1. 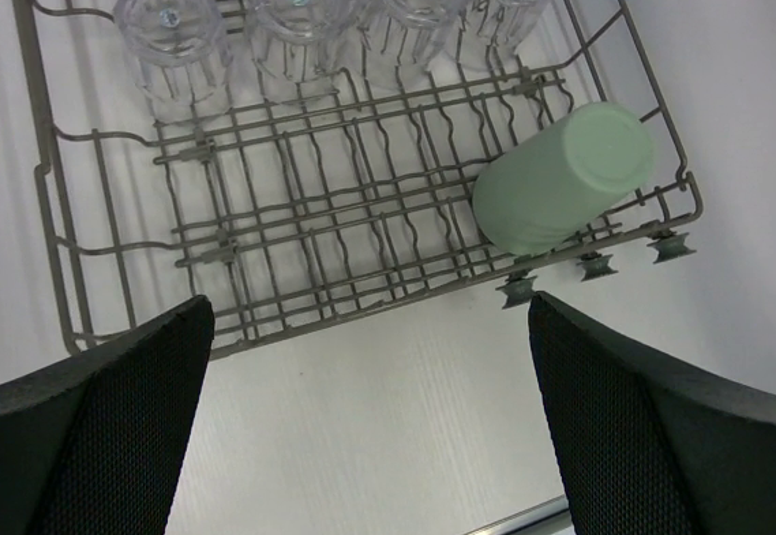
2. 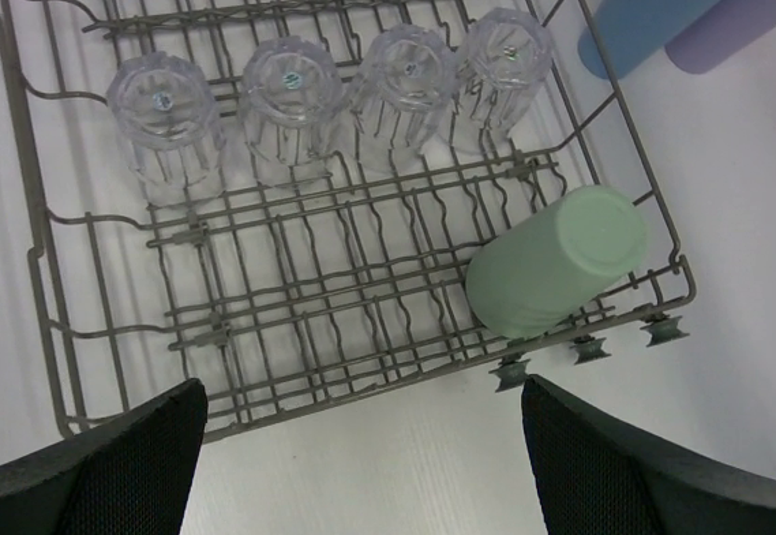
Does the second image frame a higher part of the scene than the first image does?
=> Yes.
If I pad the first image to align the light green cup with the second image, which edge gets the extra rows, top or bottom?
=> Top.
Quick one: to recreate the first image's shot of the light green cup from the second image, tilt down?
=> Yes.
